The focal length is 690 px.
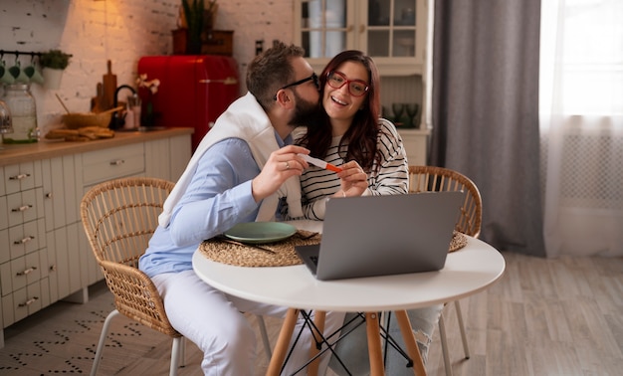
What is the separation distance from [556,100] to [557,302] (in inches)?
54.0

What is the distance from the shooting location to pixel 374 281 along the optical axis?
1.55 meters

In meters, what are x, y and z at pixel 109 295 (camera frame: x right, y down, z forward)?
(-1.04, 0.56, 3.57)

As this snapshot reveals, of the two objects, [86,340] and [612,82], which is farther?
[612,82]

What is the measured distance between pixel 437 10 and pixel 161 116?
189 centimetres

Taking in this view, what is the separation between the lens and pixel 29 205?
3.02 m

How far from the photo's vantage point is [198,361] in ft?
9.15

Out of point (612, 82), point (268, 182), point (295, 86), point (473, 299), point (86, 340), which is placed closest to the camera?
point (268, 182)

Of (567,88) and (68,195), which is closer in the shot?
(68,195)

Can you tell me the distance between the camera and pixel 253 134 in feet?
6.78

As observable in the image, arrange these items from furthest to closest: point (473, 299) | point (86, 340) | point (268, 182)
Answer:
point (473, 299), point (86, 340), point (268, 182)

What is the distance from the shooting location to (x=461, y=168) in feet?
14.6

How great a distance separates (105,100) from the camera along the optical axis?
13.7 feet

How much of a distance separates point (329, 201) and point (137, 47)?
3498 mm

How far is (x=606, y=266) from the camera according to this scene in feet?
13.7

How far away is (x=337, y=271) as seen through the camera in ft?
5.01

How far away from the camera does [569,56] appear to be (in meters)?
4.27

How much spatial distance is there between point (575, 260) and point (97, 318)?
9.40ft

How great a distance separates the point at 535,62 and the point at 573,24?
32cm

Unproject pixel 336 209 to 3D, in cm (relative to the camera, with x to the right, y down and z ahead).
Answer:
(5, 4, 142)

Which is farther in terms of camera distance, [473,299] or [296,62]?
[473,299]

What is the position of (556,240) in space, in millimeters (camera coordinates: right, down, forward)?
(1554, 331, 4379)

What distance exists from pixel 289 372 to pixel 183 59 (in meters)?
2.78
